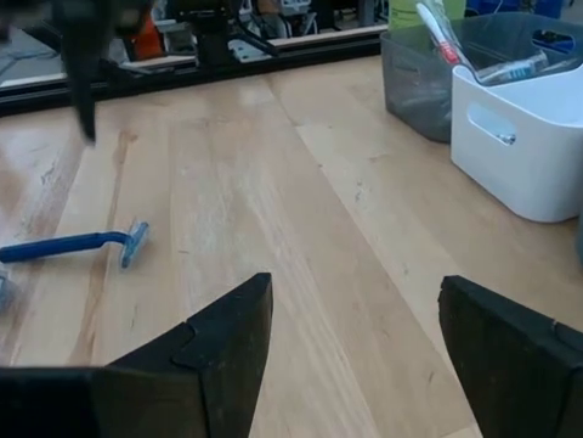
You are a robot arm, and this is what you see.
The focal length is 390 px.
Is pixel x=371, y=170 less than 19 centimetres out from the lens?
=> no
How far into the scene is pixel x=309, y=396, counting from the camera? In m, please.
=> around 0.200 metres
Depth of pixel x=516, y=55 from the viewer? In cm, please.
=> around 47.2 centimetres
